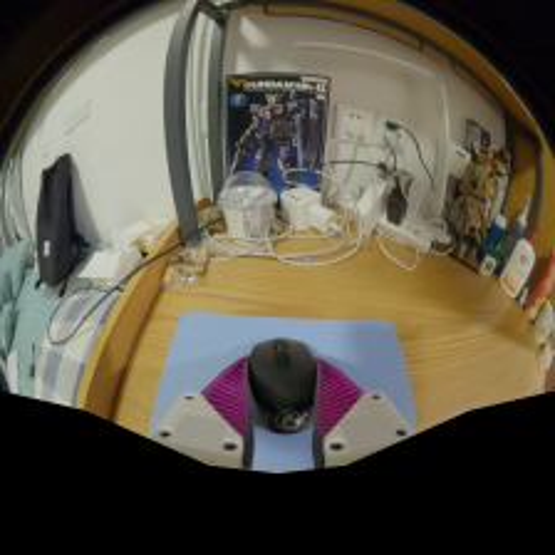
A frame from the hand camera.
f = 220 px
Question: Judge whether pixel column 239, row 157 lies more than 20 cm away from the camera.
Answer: Yep

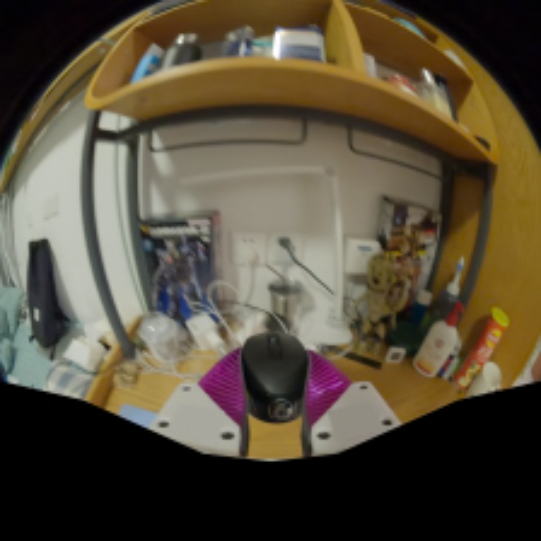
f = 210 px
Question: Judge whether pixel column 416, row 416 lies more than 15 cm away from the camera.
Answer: Yep

